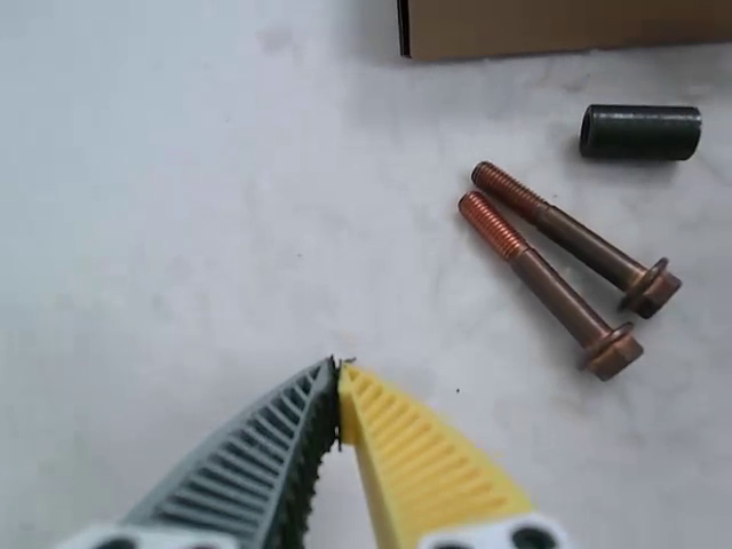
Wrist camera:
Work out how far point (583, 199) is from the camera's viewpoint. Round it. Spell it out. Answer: seven inches
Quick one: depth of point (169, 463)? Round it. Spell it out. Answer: seven inches
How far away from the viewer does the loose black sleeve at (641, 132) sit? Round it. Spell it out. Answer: seven inches
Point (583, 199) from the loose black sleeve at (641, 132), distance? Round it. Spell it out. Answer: one inch
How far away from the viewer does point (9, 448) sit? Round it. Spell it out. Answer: seven inches
